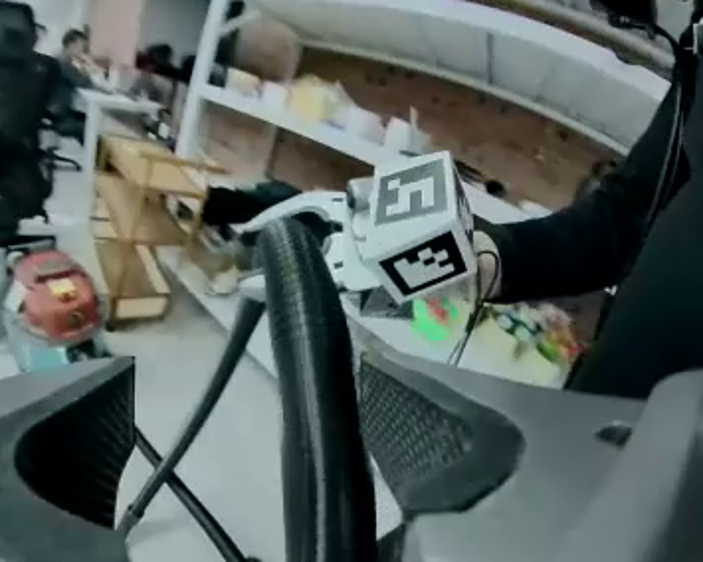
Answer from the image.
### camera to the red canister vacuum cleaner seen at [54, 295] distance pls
56 cm

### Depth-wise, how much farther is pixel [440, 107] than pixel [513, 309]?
27 cm

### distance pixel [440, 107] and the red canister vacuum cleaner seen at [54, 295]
163 cm

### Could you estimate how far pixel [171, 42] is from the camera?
119 cm

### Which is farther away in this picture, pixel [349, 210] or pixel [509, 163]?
pixel [509, 163]

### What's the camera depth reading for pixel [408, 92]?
127 cm

